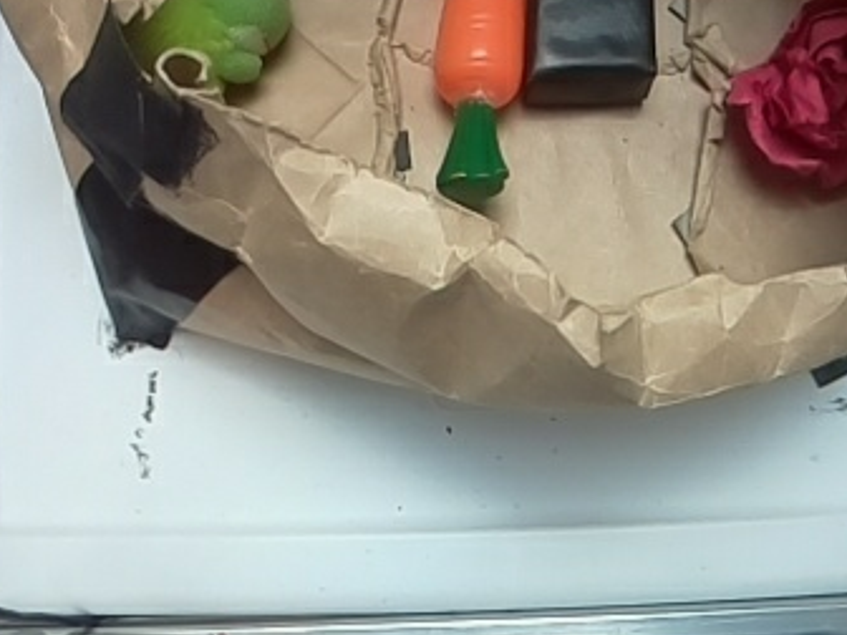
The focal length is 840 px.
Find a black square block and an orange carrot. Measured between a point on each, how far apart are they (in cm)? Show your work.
Black square block: pixel (591, 21), depth ≈ 27.2 cm
Orange carrot: pixel (482, 16), depth ≈ 27.0 cm
Difference in the image plane ≈ 3.6 cm
Depth difference = 27.2 - 27.0 = 0.2 cm
Total distance = √(difference in the image plane² + depth difference²) = √(3.6² + 0.2²) = 3.6 cm
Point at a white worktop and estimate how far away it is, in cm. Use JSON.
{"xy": [523, 482], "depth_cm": 28.2}
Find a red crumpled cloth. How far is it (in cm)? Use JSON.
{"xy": [815, 94], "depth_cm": 25.8}
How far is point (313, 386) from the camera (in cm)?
28.7
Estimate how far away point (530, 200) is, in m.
0.290
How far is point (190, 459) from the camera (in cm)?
28.7
